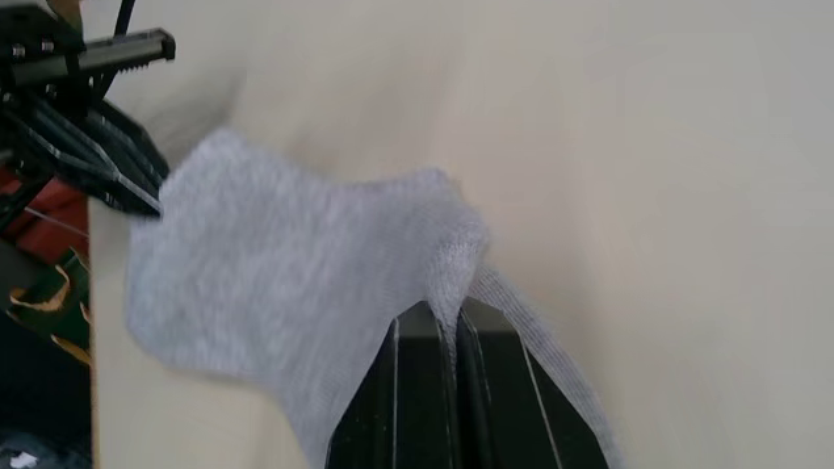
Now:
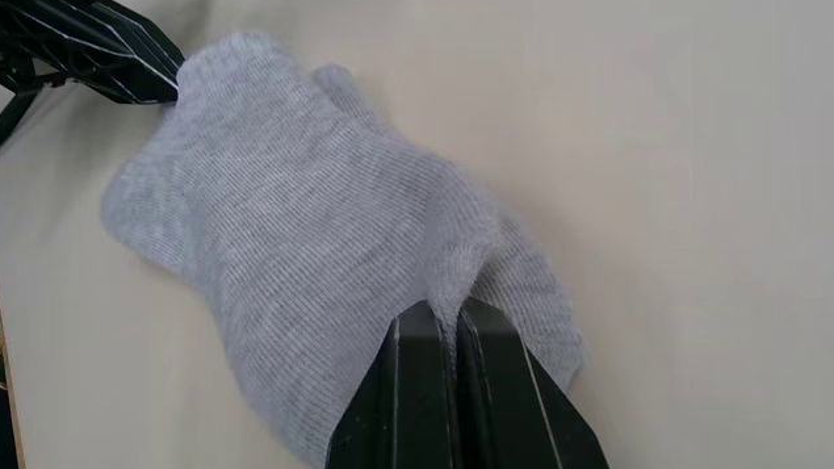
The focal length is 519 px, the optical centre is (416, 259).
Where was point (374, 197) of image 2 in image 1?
hidden
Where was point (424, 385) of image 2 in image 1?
on the gripper
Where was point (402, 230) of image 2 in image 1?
hidden
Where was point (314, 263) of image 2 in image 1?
hidden
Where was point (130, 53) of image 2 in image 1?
moved
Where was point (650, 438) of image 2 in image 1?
out of view
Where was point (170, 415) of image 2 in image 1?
out of view
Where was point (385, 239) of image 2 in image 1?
hidden
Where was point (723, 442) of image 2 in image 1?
out of view
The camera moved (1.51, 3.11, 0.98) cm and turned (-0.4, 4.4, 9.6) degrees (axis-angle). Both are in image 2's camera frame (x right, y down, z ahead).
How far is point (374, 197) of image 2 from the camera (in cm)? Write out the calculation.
In image 1: hidden, so can't triangulate
Depth by eye ≈ 12.5 cm
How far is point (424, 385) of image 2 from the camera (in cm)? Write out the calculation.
In image 1: it moves with the camera, so can't triangulate
Depth by eye ≈ 6.6 cm
